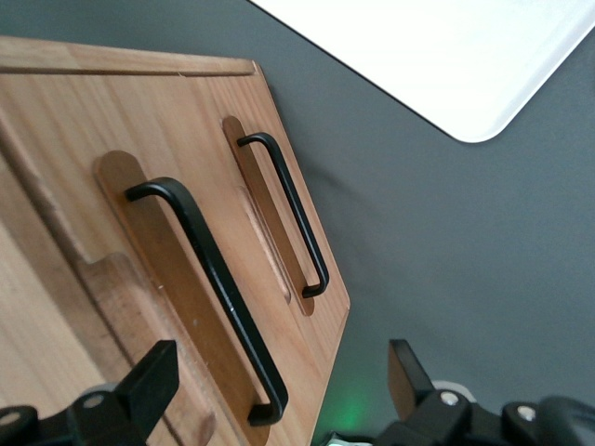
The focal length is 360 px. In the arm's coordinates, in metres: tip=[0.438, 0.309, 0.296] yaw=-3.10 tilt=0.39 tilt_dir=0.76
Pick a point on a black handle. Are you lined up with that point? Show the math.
Black handle: pixel (170, 190)
Going straight down, the gripper lands at: (371, 173)
Offset right in the picture: about -0.068 m
Offset up in the picture: about 0.057 m (as if seen from straight overhead; perspective puts the point's pixel below the landing spot)
Picture right, in the arm's axes = (cos(yaw), sin(yaw)) = (cos(-3.10), sin(-3.10)) = (-0.999, -0.042)
Picture up, in the arm's axes = (-sin(yaw), cos(yaw)) = (0.042, -0.999)
Move = offset right * picture right + offset up * picture up = -0.068 * (-0.999, -0.042) + 0.057 * (0.042, -0.999) = (0.070, -0.054) m
Goal = tip + move = (0.438, 0.309) + (0.070, -0.054) = (0.508, 0.255) m
Distance to move = sqrt(0.070^2 + (-0.054)^2) = 0.088 m
Lined up (within 0.02 m)? 0.088 >= 0.02, so no
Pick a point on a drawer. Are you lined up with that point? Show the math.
Drawer: pixel (77, 102)
Going straight down, the gripper lands at: (371, 173)
Offset right in the picture: about -0.117 m
Offset up in the picture: about 0.100 m
Picture right, in the arm's axes = (cos(yaw), sin(yaw)) = (cos(-3.10), sin(-3.10)) = (-0.999, -0.042)
Picture up, in the arm's axes = (-sin(yaw), cos(yaw)) = (0.042, -0.999)
Move = offset right * picture right + offset up * picture up = -0.117 * (-0.999, -0.042) + 0.100 * (0.042, -0.999) = (0.121, -0.095) m
Goal = tip + move = (0.438, 0.309) + (0.121, -0.095) = (0.559, 0.214) m
Distance to move = sqrt(0.121^2 + (-0.095)^2) = 0.154 m
Lined up (within 0.02 m)? 0.154 >= 0.02, so no
